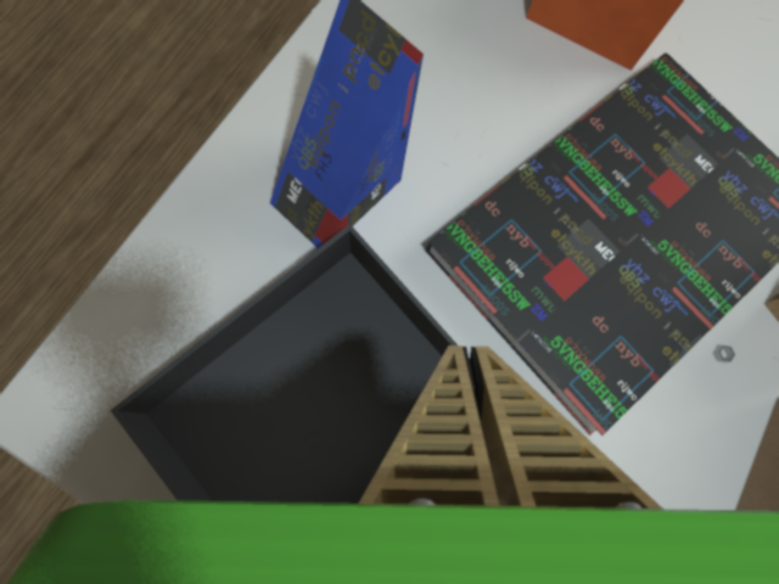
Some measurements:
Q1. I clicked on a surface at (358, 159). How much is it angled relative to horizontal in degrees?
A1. 60°

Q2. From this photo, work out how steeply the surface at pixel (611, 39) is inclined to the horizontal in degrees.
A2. 90°

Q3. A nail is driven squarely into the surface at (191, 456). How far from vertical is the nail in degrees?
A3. 0°

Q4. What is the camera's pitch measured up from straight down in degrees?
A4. 15°

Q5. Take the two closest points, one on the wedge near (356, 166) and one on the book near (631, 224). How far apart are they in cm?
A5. 4 cm

